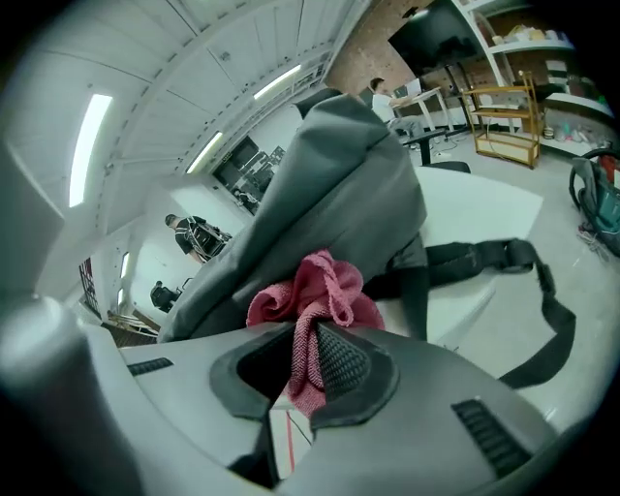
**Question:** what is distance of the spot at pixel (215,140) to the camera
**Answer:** 2.50 m

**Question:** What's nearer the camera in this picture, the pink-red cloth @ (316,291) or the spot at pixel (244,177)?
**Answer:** The pink-red cloth @ (316,291)

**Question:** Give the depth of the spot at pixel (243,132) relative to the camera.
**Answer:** 3.61 m

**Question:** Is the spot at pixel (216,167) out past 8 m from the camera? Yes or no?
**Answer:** No

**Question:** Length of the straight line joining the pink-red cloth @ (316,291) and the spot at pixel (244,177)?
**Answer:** 5.65 m

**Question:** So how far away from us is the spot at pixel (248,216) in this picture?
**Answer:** 5.08 m

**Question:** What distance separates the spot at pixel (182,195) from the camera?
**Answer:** 2.76 m

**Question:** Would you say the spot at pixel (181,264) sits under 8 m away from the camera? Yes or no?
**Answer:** Yes

